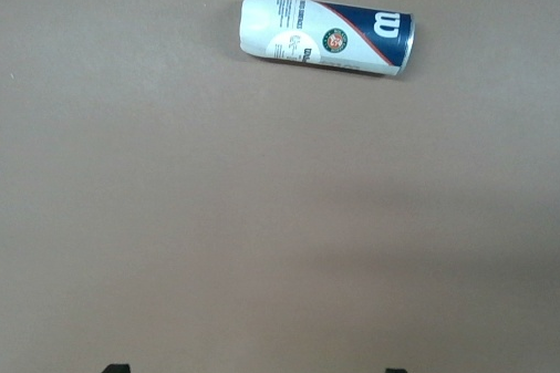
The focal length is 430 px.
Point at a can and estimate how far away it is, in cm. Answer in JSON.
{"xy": [283, 27], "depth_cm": 51.5}
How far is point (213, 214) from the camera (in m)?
0.648
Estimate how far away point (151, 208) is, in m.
0.645
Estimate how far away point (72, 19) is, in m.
0.577
